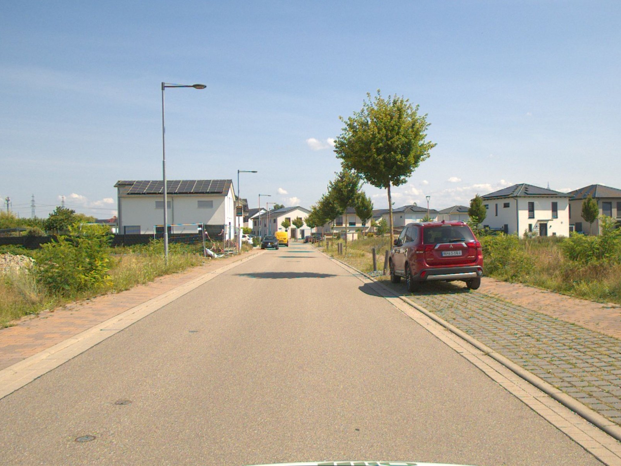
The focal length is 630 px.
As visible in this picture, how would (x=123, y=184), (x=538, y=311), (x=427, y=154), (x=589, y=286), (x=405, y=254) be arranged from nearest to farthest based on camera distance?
(x=538, y=311), (x=589, y=286), (x=405, y=254), (x=427, y=154), (x=123, y=184)

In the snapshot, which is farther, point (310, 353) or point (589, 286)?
point (589, 286)

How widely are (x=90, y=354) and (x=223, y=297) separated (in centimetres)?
664

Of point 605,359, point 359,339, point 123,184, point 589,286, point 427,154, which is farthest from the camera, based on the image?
point 123,184

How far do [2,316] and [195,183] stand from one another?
200 ft

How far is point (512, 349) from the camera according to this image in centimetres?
790

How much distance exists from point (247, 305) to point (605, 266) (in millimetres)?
8001

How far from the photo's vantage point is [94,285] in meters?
15.0

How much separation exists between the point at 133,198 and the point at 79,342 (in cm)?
6186

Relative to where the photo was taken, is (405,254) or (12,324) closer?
(12,324)

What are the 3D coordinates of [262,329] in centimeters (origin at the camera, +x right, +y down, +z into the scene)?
(-74, 144, 984)

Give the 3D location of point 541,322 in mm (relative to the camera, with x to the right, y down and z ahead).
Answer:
(3613, 1335, 9689)

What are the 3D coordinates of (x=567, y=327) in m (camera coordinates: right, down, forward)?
(3.86, 1.36, 9.30)

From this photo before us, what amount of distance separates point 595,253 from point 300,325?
360 inches

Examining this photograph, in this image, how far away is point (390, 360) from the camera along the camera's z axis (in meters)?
7.47

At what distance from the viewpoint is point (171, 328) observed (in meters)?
9.97

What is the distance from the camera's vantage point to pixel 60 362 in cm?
743

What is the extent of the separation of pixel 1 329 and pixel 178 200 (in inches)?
2345

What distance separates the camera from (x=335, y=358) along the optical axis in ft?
24.8

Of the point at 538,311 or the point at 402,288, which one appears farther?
the point at 402,288

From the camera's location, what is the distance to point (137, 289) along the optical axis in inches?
646

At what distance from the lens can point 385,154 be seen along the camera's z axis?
2072 centimetres

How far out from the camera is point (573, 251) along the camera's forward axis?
1673cm
